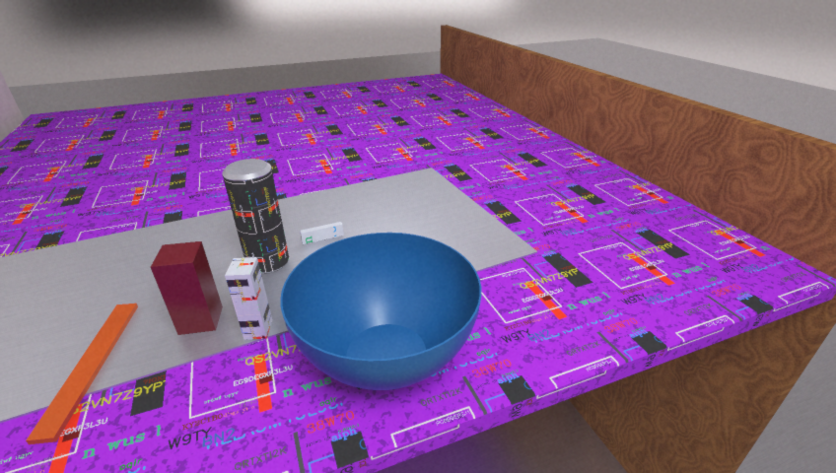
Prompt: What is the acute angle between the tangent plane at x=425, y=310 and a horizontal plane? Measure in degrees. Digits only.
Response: 48

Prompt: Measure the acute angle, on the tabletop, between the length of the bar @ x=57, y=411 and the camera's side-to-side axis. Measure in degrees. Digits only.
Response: 83

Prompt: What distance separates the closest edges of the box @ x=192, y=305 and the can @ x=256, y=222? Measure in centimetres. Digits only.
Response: 6.2

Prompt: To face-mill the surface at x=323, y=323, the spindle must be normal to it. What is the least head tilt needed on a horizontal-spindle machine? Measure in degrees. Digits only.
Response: 38

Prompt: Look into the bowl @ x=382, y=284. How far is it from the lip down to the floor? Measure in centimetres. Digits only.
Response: 8.5

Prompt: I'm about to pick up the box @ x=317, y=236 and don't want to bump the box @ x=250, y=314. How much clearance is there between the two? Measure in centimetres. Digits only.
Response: 14.8

